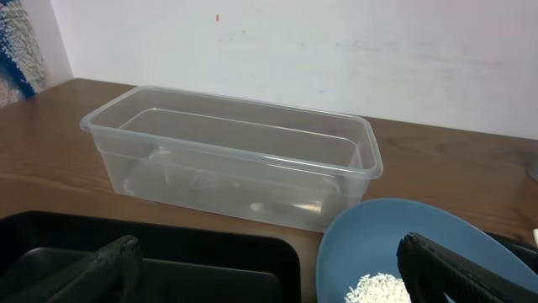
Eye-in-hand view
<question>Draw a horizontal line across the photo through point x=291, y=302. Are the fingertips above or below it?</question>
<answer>Above.</answer>
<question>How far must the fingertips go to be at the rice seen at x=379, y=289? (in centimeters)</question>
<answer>19.3 centimeters.</answer>
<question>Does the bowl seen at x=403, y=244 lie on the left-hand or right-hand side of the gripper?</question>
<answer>Right.</answer>
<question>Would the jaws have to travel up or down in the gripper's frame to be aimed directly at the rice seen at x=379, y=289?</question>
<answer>Down.</answer>
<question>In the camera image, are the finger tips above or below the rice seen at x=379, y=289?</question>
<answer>Above.</answer>
